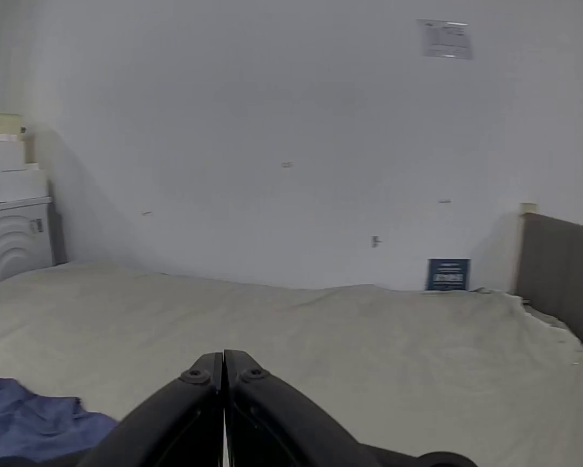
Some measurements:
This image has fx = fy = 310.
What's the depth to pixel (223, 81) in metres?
1.128 meters.
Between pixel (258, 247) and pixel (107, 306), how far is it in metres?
0.618 meters.
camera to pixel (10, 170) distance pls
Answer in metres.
1.021 meters.
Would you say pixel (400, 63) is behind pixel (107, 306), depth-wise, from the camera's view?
Yep.
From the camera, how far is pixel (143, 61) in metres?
1.154 meters.
